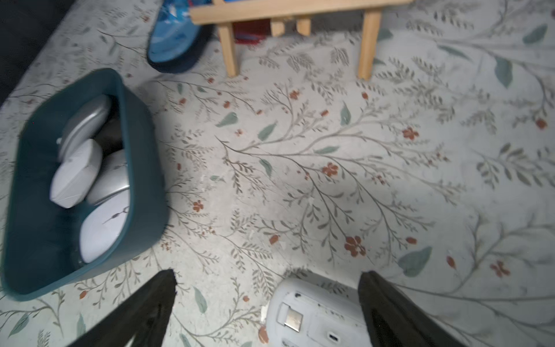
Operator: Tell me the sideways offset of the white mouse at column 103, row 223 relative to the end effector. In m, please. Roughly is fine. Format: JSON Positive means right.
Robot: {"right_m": -0.20}
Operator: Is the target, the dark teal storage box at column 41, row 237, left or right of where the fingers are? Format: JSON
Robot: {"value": "left"}
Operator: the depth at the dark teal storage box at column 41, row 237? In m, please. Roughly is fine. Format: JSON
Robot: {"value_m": 0.23}
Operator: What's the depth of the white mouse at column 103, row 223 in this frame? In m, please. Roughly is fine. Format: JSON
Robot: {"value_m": 0.23}
